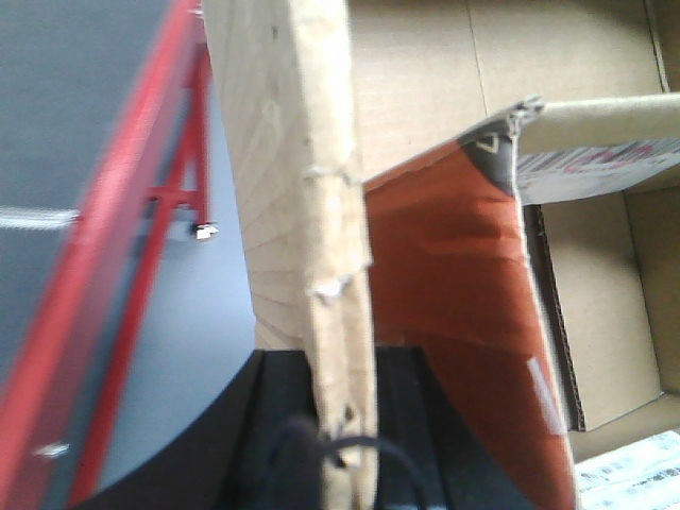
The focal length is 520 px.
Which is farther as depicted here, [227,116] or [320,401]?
[227,116]

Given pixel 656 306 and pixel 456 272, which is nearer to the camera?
pixel 456 272

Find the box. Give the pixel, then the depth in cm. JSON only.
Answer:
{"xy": [303, 213], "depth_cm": 8.7}

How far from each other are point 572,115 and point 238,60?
0.330 feet

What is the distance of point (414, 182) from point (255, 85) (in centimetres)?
7.0

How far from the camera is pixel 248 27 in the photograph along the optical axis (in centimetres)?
12.0

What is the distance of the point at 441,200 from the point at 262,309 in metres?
0.070

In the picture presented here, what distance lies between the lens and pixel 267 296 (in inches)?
6.43

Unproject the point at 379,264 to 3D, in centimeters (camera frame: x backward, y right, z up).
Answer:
(-21.2, 2.1, -1.3)

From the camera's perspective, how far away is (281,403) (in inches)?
3.54

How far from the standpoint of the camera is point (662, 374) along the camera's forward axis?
342 millimetres

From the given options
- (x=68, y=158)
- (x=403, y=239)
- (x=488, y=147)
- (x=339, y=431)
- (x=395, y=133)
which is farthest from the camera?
(x=68, y=158)

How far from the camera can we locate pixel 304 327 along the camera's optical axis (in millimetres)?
95

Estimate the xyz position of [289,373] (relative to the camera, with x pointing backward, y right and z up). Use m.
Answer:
(-0.096, -0.007, -0.026)

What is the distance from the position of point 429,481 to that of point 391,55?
27.3 centimetres

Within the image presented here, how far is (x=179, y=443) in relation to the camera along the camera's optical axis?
0.259ft

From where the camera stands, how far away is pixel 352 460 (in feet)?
0.247

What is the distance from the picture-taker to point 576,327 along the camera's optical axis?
32.2 centimetres
